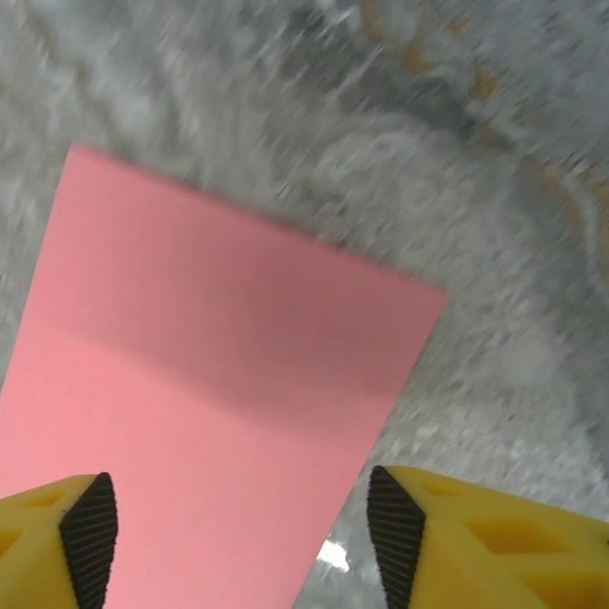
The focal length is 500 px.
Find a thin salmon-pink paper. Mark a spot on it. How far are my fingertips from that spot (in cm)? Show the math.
Where the fingertips would meet: at (242, 492), depth ≈ 9.3 cm
Thin salmon-pink paper: at (218, 360), depth ≈ 12.3 cm
Forward = object depth − fingertip depth = 12.3 − 9.3 = 3.0 cm
Right of the fingertips ≈ -0.5 cm
Down from the fingertips ≈ -2.2 cm
Straight-line distance = √(forward² + right² + down²) = √(3.0² + (-0.5)² + (-2.2)²) = 3.8 cm
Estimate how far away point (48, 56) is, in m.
0.118
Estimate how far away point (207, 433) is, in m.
0.126
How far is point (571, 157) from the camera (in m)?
0.102
